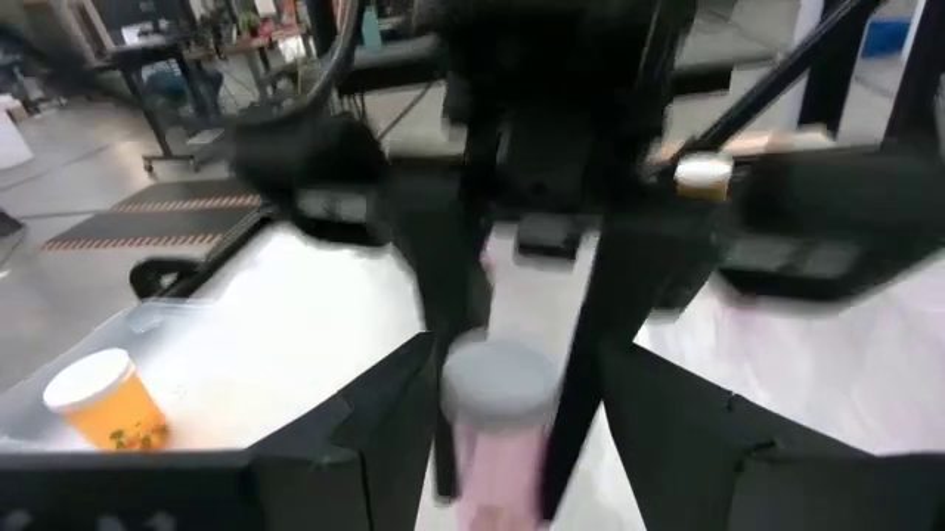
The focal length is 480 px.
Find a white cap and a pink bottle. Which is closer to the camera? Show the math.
White cap: pixel (90, 378), depth ≈ 29.2 cm
Pink bottle: pixel (499, 375), depth ≈ 10.8 cm
Depths: 10.8 < 29.2
Closer: pink bottle
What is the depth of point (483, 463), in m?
0.111
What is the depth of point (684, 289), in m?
0.126
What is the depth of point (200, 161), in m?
3.880
